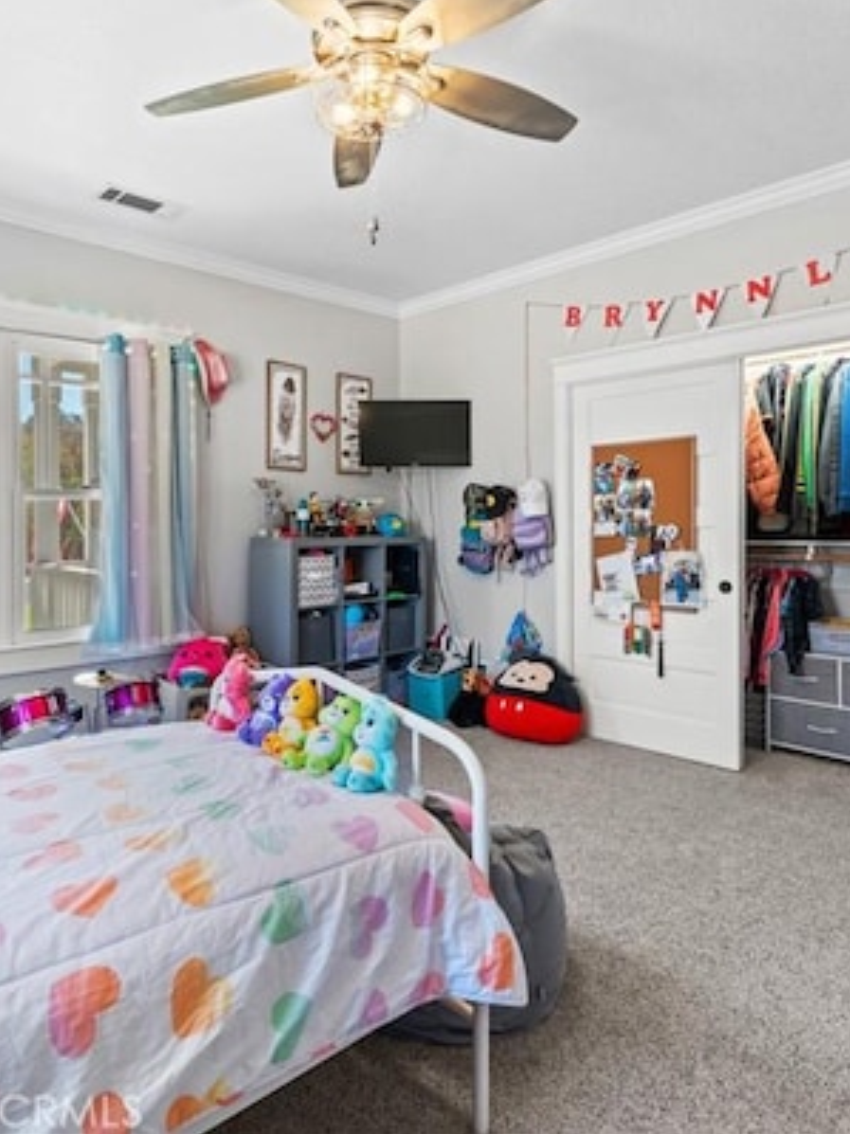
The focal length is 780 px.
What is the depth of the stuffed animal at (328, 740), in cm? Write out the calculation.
Edge pixels: (355, 698), (310, 773)
Actual size ≈ 20.9 cm
Size in pixels = √((355 − 310)² + (773 − 698)²) = 87 px
Depth = focal length × actual size ÷ size in pixels = 780 × 20.9 ÷ 87 = 187.4 cm
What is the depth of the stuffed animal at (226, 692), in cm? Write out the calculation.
Edge pixels: (242, 651), (225, 732)
Actual size ≈ 23.8 cm
Size in pixels = √((242 − 225)² + (732 − 651)²) = 83 px
Depth = focal length × actual size ÷ size in pixels = 780 × 23.8 ÷ 83 = 223.7 cm
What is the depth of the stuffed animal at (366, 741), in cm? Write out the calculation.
Edge pixels: (365, 701), (365, 794)
Actual size ≈ 21.4 cm
Size in pixels = 794 − 701 = 93 px
Depth = focal length × actual size ÷ size in pixels = 780 × 21.4 ÷ 93 = 179.5 cm
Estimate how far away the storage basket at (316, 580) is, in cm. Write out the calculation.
Edge pixels: (319, 552), (319, 608)
Actual size ≈ 30.7 cm
Size in pixels = 608 − 552 = 56 px
Depth = focal length × actual size ÷ size in pixels = 780 × 30.7 ÷ 56 = 427.6 cm
